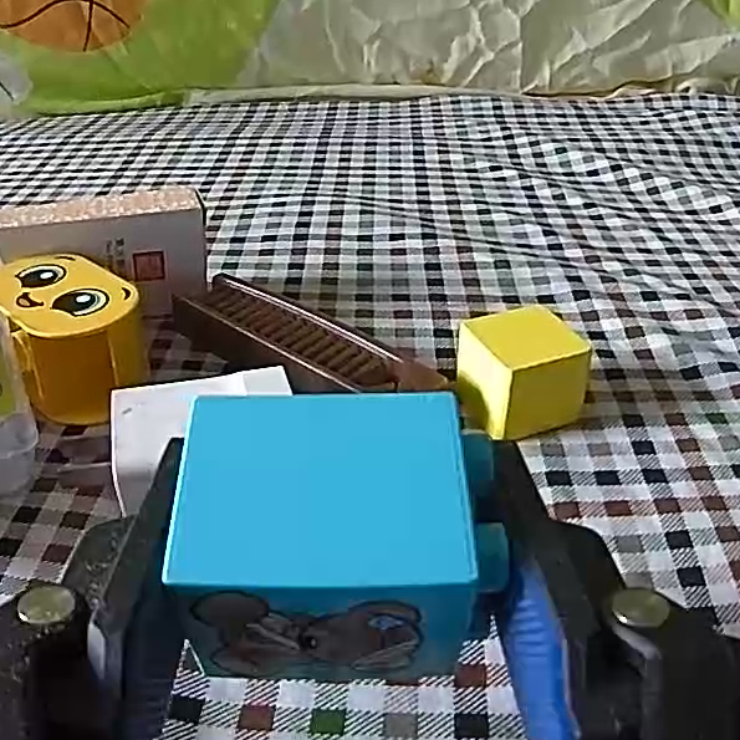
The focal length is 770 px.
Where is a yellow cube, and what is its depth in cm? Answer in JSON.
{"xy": [525, 368], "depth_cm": 19.5}
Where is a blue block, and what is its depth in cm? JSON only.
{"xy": [325, 554], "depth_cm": 8.6}
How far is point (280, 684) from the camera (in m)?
0.134
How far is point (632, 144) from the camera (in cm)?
43.2
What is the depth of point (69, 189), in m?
0.396
